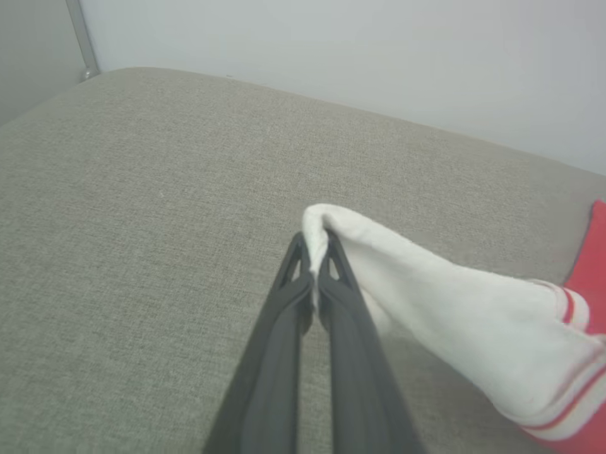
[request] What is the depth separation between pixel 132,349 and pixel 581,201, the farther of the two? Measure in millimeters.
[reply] My estimate is 153 mm.
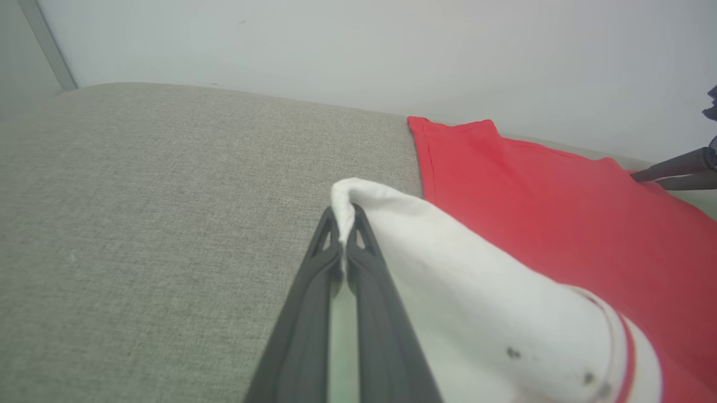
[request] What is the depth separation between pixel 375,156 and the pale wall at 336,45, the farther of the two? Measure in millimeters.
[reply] My estimate is 196 mm.
